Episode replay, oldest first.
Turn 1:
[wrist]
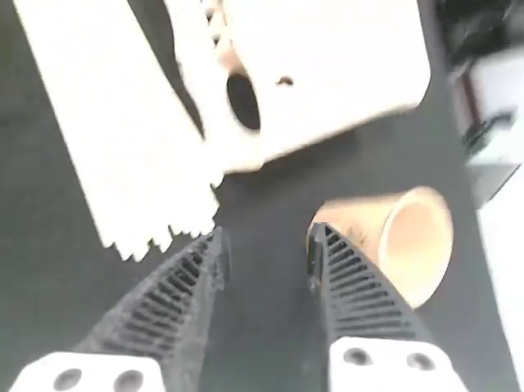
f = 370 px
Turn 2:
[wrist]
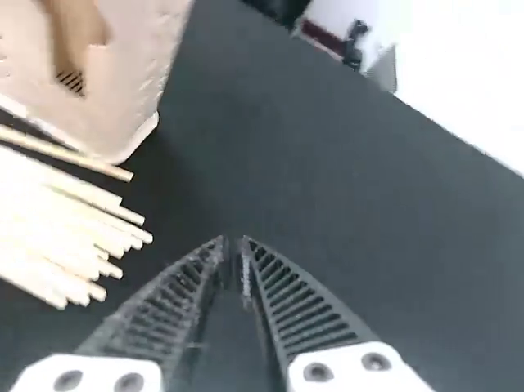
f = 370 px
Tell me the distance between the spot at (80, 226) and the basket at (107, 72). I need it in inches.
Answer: 3.9 in.
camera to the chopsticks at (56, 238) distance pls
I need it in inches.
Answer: 9.0 in.
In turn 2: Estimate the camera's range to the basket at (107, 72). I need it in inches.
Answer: 8.3 in.
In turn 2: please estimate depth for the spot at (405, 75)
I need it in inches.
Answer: 38.2 in.
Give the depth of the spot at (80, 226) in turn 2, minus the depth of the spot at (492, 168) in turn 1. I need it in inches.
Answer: -34.7 in.
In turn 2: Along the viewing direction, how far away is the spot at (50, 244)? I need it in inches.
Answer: 8.9 in.
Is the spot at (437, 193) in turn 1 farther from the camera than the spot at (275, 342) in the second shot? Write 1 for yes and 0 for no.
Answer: 1
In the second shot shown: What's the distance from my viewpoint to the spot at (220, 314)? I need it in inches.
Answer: 10.0 in.
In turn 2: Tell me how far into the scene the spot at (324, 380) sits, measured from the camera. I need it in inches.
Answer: 3.0 in.
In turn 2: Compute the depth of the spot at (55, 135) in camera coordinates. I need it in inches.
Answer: 10.3 in.
